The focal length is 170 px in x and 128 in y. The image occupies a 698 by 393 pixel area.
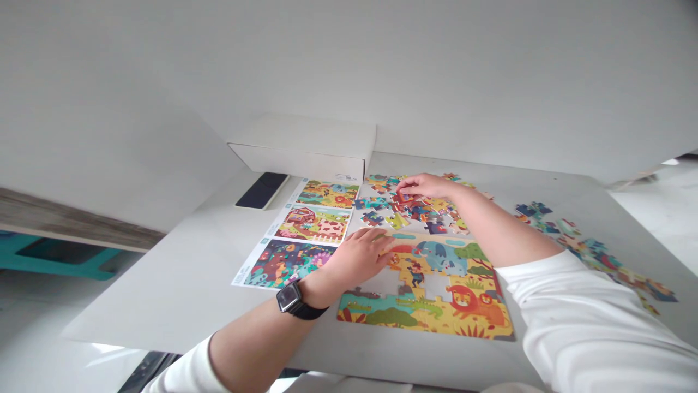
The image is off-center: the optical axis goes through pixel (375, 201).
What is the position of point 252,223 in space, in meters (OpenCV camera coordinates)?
(-0.298, 0.071, 0.417)

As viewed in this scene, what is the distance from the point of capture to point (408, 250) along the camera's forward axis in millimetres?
396

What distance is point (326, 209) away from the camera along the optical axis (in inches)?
18.04

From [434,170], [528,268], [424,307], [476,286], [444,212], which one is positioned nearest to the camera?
[528,268]

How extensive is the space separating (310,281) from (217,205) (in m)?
0.395

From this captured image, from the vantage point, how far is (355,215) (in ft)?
1.481

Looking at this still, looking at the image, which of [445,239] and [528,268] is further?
[445,239]

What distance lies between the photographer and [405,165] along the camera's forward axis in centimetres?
61.8

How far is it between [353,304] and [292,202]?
34.1 centimetres

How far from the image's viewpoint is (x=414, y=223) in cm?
44.7

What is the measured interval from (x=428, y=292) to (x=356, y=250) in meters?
0.193

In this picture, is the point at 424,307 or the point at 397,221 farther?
the point at 397,221

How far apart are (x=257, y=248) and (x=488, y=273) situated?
51.4 cm

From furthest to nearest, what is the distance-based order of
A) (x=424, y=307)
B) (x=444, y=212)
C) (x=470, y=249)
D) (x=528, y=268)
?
(x=444, y=212) > (x=470, y=249) > (x=424, y=307) > (x=528, y=268)

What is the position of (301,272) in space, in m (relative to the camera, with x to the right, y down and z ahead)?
(-0.150, 0.191, 0.348)

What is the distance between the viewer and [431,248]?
0.403 metres

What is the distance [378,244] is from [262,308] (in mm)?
212

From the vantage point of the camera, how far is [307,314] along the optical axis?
0.779 ft

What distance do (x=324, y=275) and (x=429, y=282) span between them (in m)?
0.219

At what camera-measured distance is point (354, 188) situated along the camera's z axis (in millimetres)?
514

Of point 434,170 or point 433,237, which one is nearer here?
point 433,237

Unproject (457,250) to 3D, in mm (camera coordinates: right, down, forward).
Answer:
(197, 153, 407)

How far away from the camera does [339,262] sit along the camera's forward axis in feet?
0.939
